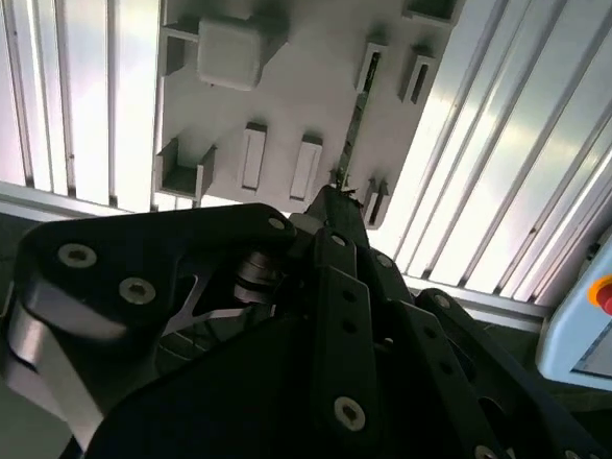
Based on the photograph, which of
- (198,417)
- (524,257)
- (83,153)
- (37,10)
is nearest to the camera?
(198,417)

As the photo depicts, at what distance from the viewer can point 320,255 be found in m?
0.109

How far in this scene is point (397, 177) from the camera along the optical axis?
0.363 meters

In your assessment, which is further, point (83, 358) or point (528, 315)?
point (528, 315)

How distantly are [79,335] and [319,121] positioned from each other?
295 millimetres

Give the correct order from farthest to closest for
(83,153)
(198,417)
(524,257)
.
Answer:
(524,257) → (83,153) → (198,417)

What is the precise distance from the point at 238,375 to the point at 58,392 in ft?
0.103

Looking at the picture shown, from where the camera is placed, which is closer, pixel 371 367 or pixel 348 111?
pixel 371 367

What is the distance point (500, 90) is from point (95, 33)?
0.321 m

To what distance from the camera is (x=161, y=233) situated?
88mm

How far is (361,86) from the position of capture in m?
0.302

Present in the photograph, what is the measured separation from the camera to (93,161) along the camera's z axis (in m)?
0.377

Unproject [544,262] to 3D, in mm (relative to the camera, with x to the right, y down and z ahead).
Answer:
(238, 33, 407)

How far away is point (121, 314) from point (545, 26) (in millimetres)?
354

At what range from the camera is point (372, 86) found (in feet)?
0.984

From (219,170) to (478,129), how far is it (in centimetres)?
22.4

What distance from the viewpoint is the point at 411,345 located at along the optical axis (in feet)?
0.293

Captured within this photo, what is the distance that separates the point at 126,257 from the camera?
0.078m

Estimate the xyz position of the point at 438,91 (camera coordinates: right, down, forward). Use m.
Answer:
(0.106, -0.111, 0.330)

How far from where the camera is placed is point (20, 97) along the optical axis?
35.0 centimetres

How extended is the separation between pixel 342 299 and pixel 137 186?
0.344m

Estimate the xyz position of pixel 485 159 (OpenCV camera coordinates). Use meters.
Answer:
(0.155, -0.061, 0.356)
